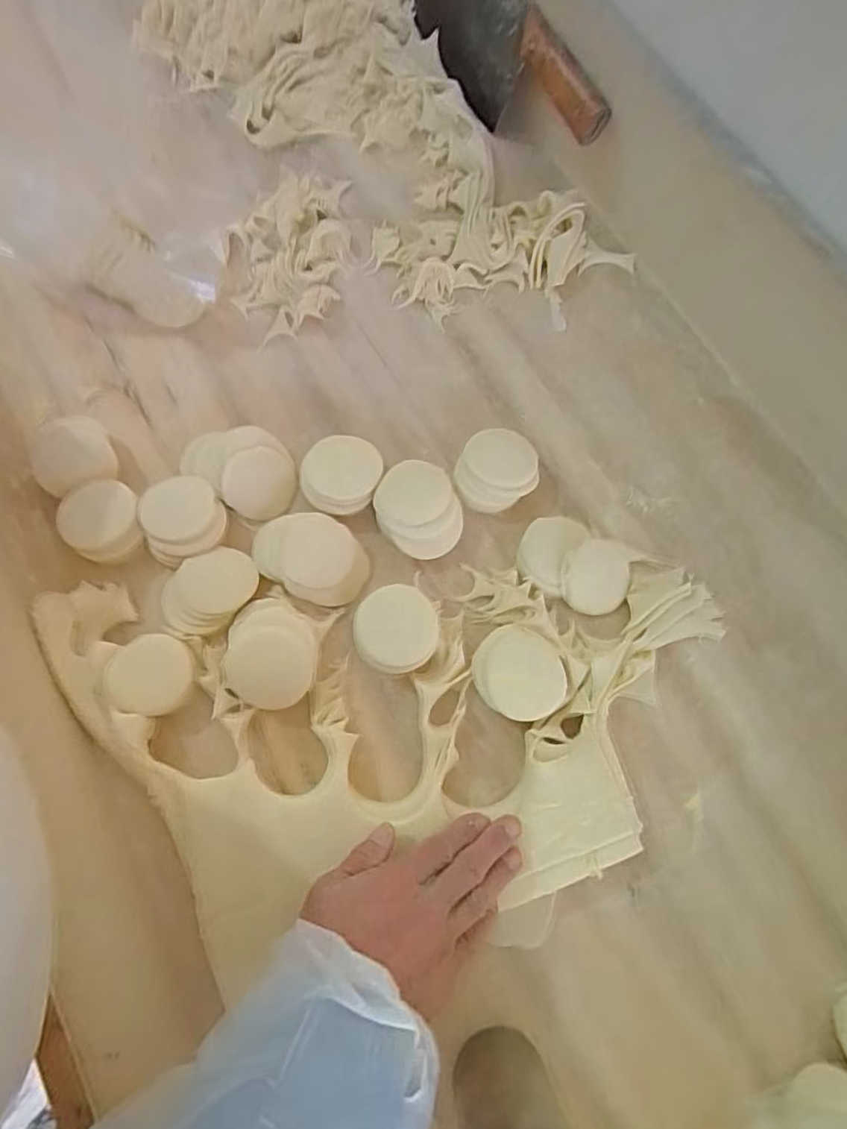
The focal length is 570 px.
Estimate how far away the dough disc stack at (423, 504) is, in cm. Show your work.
Edges: (418, 459), (418, 560)
Actual span ~ 8.2 cm
Span in the image = 560 - 459 = 101 px
Depth = focal length * actual span / span in the image = 570 * 8.2 / 101 = 46.3 cm
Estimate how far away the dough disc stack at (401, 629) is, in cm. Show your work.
Edges: (396, 583), (396, 675)
Actual span ~ 7.0 cm
Span in the image = 675 - 583 = 92 px
Depth = focal length * actual span / span in the image = 570 * 7.0 / 92 = 43.4 cm
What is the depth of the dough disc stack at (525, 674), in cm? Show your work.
Edges: (519, 625), (519, 723)
Actual span ~ 7.3 cm
Span in the image = 723 - 625 = 98 px
Depth = focal length * actual span / span in the image = 570 * 7.3 / 98 = 42.5 cm
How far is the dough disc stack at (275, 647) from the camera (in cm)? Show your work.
Edges: (270, 598), (270, 711)
Actual span ~ 8.4 cm
Span in the image = 711 - 598 = 113 px
Depth = focal length * actual span / span in the image = 570 * 8.4 / 113 = 42.4 cm
